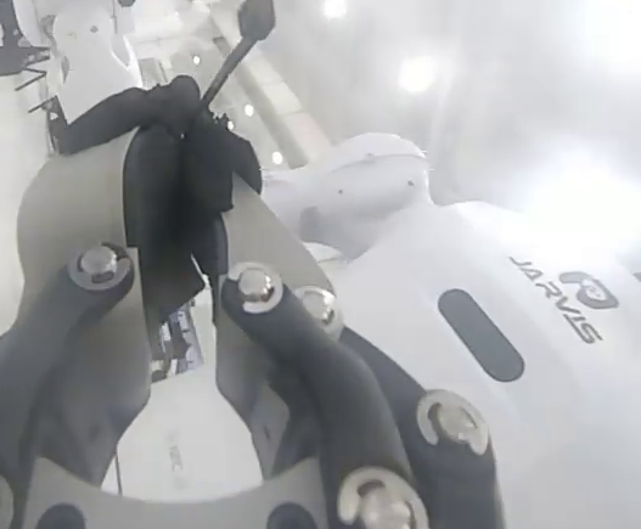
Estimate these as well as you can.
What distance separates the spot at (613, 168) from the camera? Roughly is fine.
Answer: 6.5 metres
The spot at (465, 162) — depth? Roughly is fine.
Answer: 7.6 metres
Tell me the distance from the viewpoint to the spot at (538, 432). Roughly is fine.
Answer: 0.4 metres
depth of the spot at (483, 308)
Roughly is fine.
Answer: 0.4 metres
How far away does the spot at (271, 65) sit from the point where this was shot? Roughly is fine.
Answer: 8.3 metres
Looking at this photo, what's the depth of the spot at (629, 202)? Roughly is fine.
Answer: 6.6 metres
